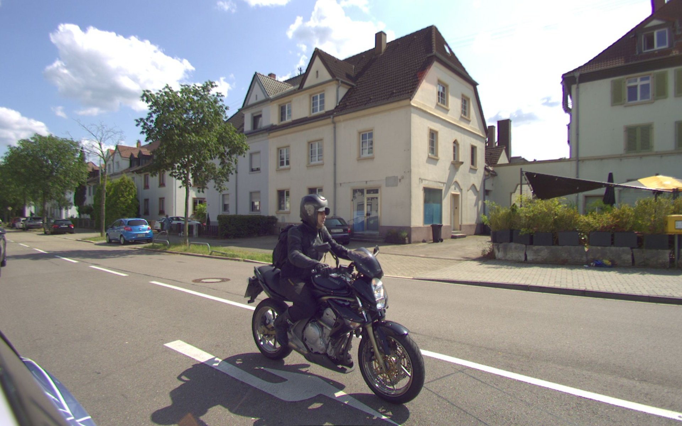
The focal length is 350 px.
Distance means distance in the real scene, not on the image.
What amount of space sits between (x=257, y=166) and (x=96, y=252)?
13023 millimetres

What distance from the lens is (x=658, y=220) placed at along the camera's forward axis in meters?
9.58

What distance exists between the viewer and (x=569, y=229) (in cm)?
1077

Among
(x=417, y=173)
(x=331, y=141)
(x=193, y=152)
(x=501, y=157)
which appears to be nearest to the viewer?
(x=193, y=152)

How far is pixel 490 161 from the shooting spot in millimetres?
28295

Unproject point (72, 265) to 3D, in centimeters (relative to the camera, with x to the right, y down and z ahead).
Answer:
(-849, 168, 1143)

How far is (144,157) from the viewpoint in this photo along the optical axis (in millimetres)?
45343

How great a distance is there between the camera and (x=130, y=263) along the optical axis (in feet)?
39.8

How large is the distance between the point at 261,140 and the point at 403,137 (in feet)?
40.2

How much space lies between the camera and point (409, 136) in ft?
59.3

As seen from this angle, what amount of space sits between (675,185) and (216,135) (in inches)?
685

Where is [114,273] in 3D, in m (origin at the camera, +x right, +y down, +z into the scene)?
(-6.01, 1.62, 9.64)

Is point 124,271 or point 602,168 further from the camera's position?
point 602,168

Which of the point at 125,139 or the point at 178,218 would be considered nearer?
the point at 125,139

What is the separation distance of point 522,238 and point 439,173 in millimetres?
9402

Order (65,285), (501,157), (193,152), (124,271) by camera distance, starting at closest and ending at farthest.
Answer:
(65,285)
(124,271)
(193,152)
(501,157)

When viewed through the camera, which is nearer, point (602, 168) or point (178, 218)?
point (602, 168)

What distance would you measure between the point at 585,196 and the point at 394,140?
14363 mm

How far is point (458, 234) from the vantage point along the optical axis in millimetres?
22047

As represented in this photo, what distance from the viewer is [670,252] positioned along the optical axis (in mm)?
9394

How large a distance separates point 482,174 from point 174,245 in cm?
2045

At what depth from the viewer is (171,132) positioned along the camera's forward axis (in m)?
15.5

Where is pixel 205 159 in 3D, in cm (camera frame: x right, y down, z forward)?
(-660, -260, 1797)
